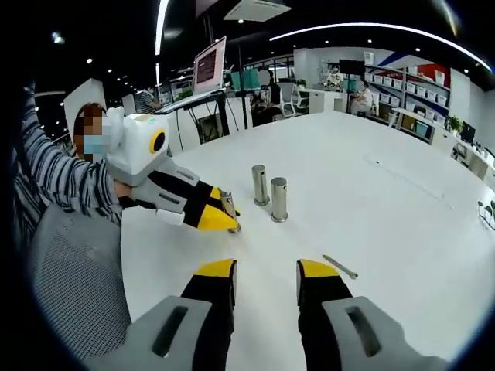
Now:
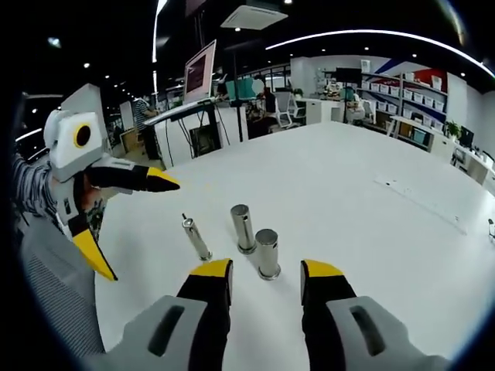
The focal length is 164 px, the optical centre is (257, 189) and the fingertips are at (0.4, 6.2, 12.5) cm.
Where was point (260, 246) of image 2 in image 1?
[273, 191]
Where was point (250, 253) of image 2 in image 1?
[264, 205]
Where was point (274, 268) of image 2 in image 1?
[284, 212]
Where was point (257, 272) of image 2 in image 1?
[270, 217]
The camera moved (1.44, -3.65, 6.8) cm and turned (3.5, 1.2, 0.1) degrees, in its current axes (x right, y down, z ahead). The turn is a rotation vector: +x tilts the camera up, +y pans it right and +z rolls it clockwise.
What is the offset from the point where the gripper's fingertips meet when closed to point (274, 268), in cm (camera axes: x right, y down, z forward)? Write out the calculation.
Match in image 1: (284, 212)
Lens distortion: too large to triangulate
Estimated depth ≈ 15.3 cm
Right of the camera ≈ 1.8 cm
Down from the camera ≈ 8.1 cm
From the fingertips = (right, down, depth) - fingertips = (1.8, 8.1, 15.3) - (0.4, 6.2, 12.5) = (1.4, 1.9, 2.8) cm
Between the fingers? no
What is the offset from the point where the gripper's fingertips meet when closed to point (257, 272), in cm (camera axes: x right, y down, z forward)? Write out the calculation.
Match in image 1: (270, 217)
Lens distortion: too large to triangulate
Estimated depth ≈ 17.0 cm
Right of the camera ≈ 0.1 cm
Down from the camera ≈ 9.5 cm
From the fingertips = (right, down, depth) - fingertips = (0.1, 9.5, 17.0) - (0.4, 6.2, 12.5) = (-0.3, 3.3, 4.5) cm
Between the fingers? no
